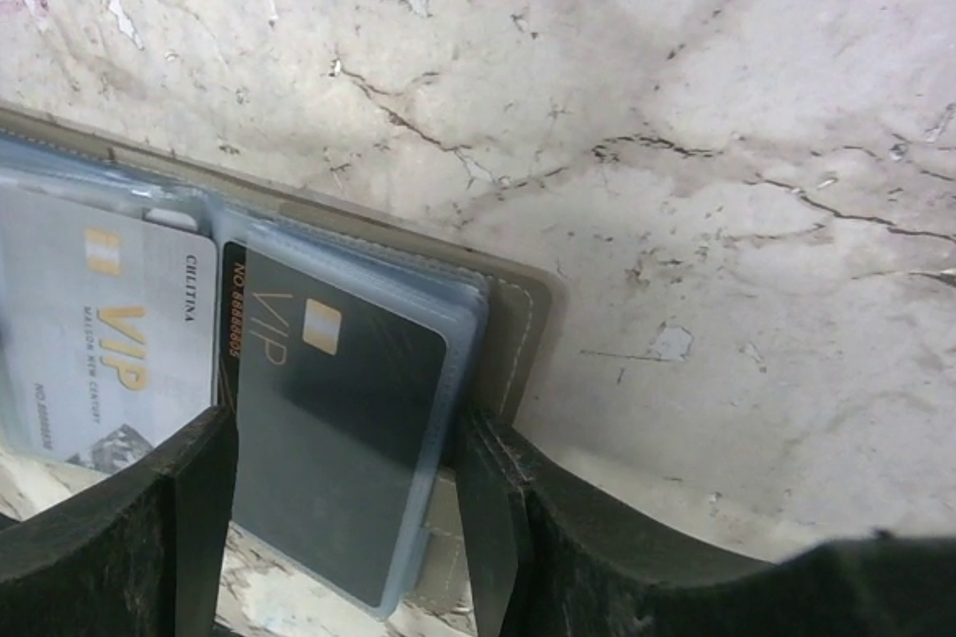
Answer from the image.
Q1. So in this frame, is the gripper off to the right or the left of the pale VIP credit card at x=102, y=278?
A1. Right

Q2. Along the horizontal axis of the image, is the black card at x=342, y=360 left or right of the pale VIP credit card at x=102, y=278?
A2. Right

